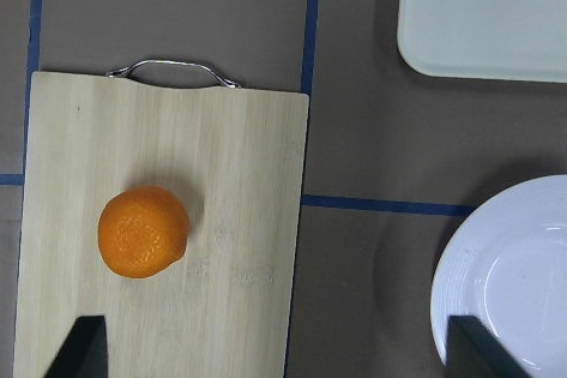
1. Planning a pinch grasp on the orange: how wide is it in centimeters? No need to be exact.
The orange has a width of 7 centimeters.
